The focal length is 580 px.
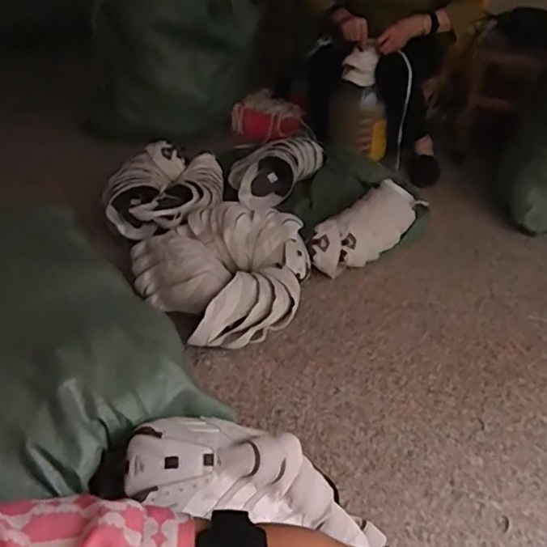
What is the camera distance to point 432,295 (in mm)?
1403

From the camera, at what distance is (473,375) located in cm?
119.7

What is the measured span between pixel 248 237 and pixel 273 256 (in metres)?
0.08

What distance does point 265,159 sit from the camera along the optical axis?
5.651 feet

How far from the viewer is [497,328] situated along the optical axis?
1319mm

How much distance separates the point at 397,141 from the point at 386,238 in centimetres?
46.9

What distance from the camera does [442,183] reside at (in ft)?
6.19

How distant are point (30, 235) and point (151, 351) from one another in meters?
0.34

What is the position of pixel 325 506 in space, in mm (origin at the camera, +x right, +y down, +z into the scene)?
(75, 335, 828)

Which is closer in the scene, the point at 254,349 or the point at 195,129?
the point at 254,349

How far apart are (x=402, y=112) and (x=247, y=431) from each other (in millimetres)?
1314

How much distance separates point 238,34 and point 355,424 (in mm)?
1393

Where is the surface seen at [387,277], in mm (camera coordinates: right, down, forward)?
(287, 11, 1457)

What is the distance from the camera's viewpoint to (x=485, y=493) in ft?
3.17

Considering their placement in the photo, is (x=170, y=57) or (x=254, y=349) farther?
(x=170, y=57)

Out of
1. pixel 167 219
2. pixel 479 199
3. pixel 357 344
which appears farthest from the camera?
pixel 479 199

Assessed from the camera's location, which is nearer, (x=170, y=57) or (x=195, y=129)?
(x=170, y=57)

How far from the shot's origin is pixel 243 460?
0.74 metres

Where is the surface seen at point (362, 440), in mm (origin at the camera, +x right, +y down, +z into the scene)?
(162, 305, 1052)

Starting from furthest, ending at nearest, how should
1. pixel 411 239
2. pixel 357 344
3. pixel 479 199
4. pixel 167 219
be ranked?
pixel 479 199
pixel 411 239
pixel 167 219
pixel 357 344

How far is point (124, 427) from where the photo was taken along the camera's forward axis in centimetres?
77.2

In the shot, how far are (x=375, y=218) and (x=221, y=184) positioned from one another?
0.44 meters

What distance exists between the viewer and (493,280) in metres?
1.49
